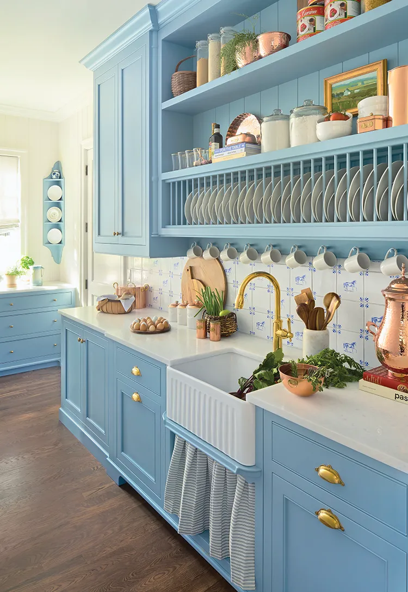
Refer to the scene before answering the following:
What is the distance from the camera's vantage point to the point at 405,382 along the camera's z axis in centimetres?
148

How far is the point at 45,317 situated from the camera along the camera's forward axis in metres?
4.67

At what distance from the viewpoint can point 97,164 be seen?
3.19m

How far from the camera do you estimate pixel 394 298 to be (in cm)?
152

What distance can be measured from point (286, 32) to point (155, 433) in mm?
1991

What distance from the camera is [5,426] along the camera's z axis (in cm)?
331

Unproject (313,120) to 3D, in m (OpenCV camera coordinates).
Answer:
(0.43, -0.69, 1.78)

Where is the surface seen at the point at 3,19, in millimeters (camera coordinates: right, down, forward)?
(-1257, -1735, 2838)

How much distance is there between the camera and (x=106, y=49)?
2.95m

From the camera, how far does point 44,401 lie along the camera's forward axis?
150 inches

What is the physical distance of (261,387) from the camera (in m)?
1.72

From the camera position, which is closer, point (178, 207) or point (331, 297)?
point (331, 297)

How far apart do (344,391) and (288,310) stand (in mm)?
718

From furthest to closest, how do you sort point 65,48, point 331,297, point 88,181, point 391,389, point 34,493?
1. point 88,181
2. point 65,48
3. point 34,493
4. point 331,297
5. point 391,389

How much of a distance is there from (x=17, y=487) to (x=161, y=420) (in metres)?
1.06

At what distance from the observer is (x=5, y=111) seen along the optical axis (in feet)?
15.4

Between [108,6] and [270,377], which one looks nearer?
[270,377]

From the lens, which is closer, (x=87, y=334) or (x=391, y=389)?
(x=391, y=389)

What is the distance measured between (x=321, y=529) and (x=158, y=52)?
2.53m

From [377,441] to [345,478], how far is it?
0.48 ft

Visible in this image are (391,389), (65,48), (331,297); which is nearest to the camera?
(391,389)

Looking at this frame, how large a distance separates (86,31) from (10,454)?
2.82m

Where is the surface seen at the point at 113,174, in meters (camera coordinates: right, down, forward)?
(-0.60, -0.81, 3.00)
